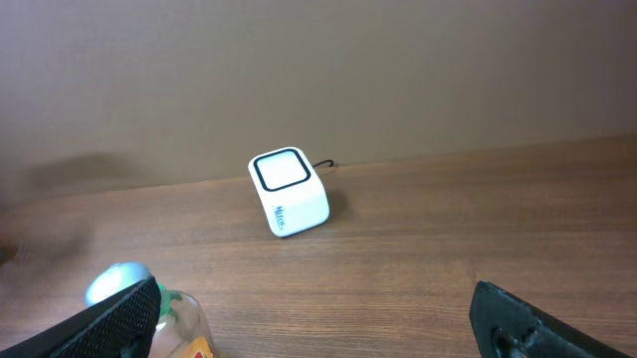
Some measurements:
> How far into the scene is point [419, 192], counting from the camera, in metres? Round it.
Looks like 0.49 metres.
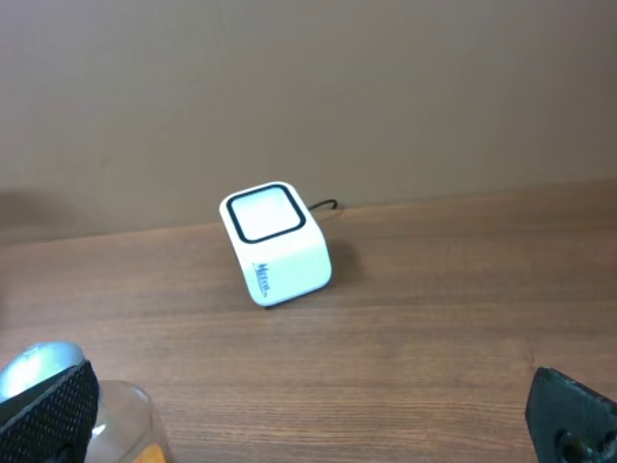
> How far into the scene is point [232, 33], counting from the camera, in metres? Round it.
Looks like 0.55 metres.
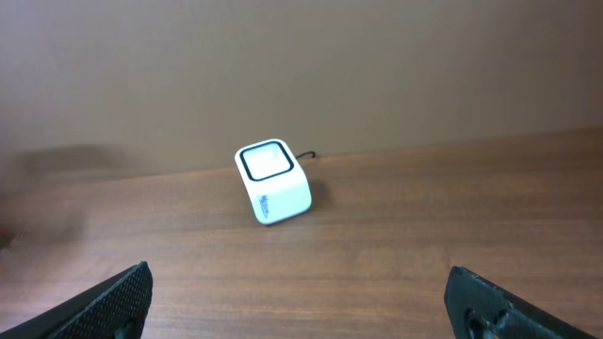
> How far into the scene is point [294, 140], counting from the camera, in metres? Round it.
Looks like 0.63 metres.
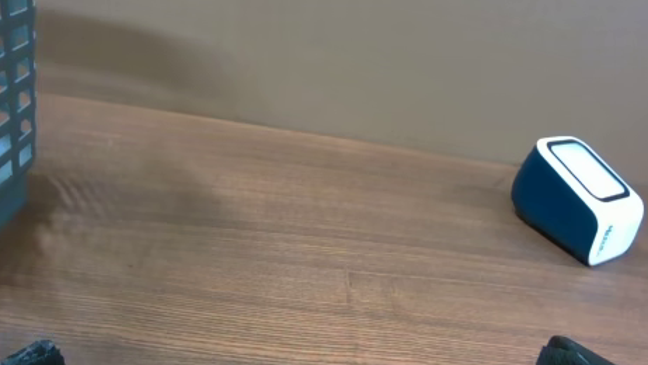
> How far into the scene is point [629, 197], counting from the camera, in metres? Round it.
Looks like 0.48 metres.
